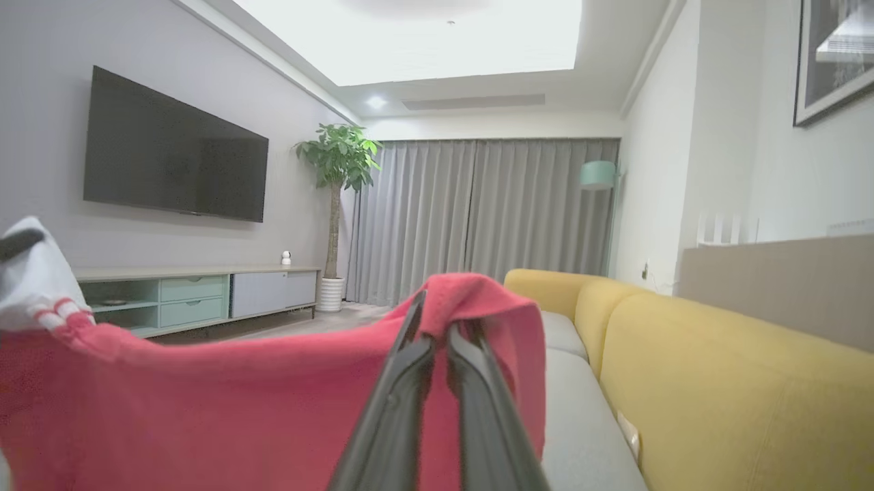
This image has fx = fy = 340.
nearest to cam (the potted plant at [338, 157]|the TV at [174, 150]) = TV
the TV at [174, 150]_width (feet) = 2
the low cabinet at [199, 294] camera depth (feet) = 7
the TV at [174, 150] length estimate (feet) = 4
